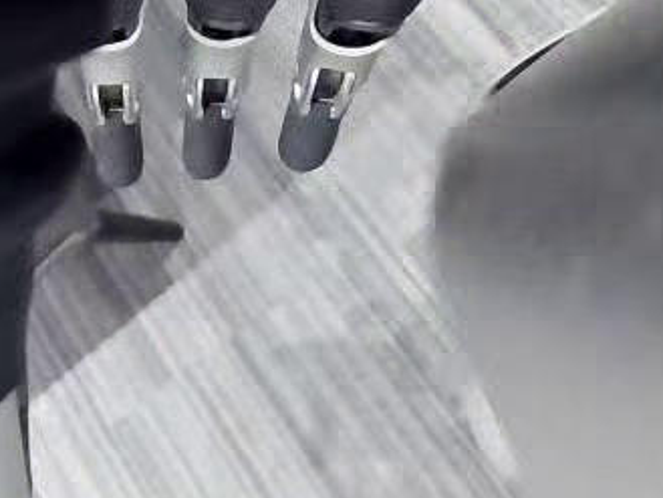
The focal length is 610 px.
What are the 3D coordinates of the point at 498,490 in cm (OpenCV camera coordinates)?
(14.9, 22.4, 60.7)

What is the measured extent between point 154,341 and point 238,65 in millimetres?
606

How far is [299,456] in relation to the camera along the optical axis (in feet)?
2.170

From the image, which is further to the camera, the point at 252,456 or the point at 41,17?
the point at 252,456

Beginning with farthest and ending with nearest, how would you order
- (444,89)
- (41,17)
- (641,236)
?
(444,89)
(641,236)
(41,17)

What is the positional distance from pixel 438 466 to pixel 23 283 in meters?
0.611

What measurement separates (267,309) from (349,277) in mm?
99

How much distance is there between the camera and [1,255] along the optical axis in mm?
56

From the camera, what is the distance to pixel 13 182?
0.054 metres

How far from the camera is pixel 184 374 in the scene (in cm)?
69.9

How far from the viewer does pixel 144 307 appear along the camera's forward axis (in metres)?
0.715

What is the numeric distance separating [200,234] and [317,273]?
0.147 meters

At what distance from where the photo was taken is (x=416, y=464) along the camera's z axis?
2.061 ft

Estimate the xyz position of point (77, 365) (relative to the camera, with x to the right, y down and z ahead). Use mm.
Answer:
(-329, 155, 743)

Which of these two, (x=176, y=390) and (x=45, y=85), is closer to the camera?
(x=45, y=85)

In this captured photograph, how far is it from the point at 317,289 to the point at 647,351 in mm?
477

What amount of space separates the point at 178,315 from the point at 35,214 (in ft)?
2.185

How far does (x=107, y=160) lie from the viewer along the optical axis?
166 mm

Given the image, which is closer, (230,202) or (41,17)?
(41,17)

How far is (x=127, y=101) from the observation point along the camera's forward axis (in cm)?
15.0

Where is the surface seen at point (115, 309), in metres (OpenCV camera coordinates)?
(-0.268, 0.077, 0.725)

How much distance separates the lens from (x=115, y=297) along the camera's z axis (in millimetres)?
725

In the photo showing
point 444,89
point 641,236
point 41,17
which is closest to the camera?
point 41,17
